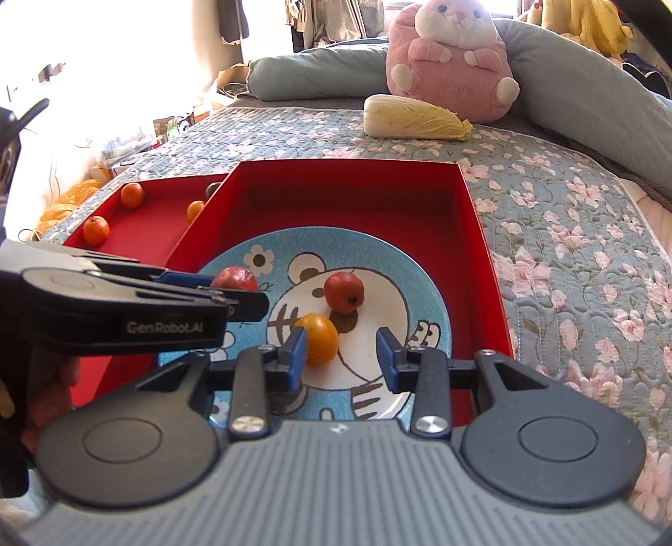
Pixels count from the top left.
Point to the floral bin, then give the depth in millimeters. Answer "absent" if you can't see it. absent
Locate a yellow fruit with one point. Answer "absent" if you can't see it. 319,339
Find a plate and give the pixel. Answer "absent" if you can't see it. 420,286
